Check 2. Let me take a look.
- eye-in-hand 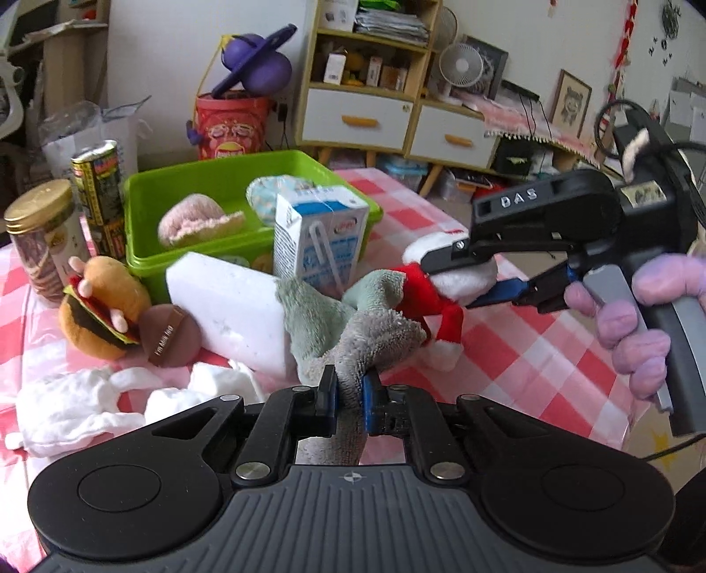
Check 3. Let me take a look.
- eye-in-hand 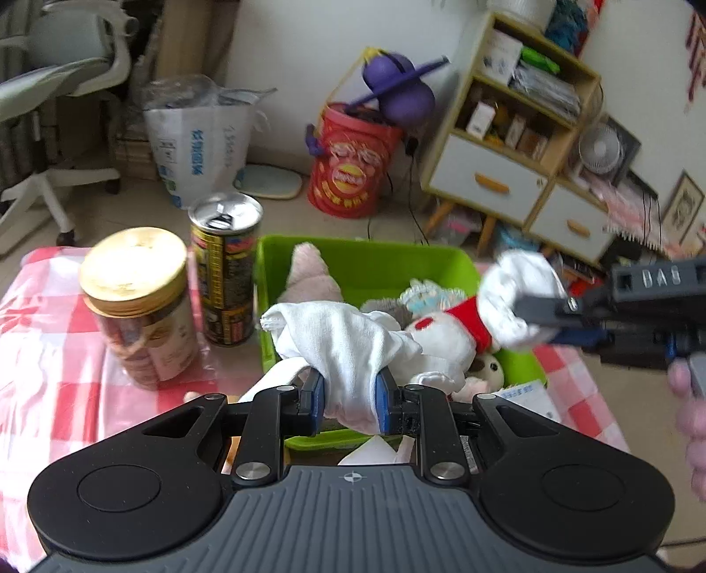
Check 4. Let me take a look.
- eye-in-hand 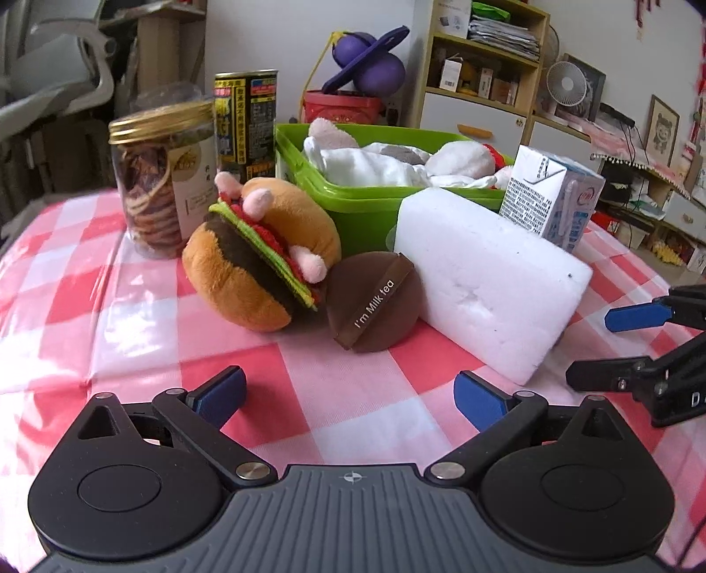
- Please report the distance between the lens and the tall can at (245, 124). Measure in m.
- about 0.225 metres
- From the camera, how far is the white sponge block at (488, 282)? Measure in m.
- about 0.148 metres
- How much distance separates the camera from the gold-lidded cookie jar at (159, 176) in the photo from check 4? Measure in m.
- about 0.187 metres
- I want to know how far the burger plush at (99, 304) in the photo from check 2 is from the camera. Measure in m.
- about 0.188 metres
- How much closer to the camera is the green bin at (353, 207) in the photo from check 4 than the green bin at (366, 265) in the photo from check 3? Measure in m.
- 0.199 metres
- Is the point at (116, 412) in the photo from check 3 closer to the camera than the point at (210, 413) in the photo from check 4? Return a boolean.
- false
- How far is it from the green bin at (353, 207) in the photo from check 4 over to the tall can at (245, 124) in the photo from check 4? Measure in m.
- about 0.135 metres
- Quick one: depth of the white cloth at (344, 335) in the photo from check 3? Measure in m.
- about 0.137 metres
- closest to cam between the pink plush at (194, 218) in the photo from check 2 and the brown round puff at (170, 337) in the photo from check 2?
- the brown round puff
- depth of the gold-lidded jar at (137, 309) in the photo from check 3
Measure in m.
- about 0.178 metres
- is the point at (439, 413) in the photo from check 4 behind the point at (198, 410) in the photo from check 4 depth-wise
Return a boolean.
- true
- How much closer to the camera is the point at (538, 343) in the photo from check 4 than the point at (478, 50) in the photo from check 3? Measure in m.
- 0.525 metres
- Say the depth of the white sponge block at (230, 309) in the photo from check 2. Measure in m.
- about 0.206 metres
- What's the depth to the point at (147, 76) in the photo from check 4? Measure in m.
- about 0.779 metres
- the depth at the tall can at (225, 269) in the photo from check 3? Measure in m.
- about 0.228 metres
